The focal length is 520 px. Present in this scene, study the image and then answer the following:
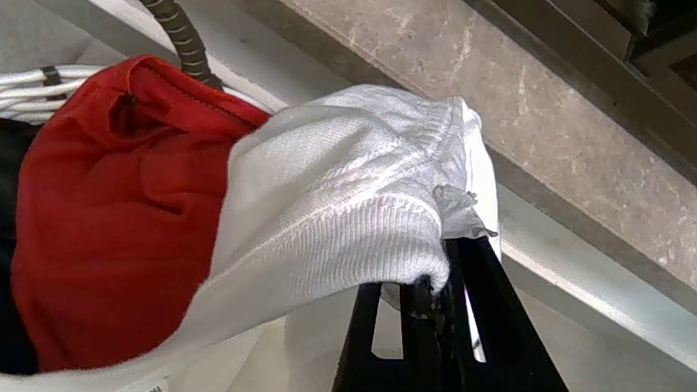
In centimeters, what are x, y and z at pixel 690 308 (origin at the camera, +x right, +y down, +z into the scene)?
(34.7, 11.4, 49.8)

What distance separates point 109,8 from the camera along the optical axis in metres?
0.520

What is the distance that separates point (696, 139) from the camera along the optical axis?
0.412 m

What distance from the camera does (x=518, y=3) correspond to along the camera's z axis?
37.5 cm

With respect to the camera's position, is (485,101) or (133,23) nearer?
(485,101)

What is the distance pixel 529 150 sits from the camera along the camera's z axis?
412 mm

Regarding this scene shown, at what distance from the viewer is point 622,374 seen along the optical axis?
0.762 m

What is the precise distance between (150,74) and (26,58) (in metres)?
0.392

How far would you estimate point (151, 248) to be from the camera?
0.213 m

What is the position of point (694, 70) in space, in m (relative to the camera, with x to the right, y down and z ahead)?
(0.293, -0.107, 0.425)

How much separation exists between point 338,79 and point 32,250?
264 millimetres

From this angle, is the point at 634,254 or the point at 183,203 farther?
the point at 634,254

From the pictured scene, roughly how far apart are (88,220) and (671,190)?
1.555ft

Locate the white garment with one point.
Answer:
(330,196)

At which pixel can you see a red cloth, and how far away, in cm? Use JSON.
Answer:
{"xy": [114, 211], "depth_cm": 22.5}

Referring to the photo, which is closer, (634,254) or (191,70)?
(191,70)

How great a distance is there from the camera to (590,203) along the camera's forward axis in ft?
1.408

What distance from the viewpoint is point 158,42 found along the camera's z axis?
53.3 cm

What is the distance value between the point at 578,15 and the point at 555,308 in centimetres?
48.0
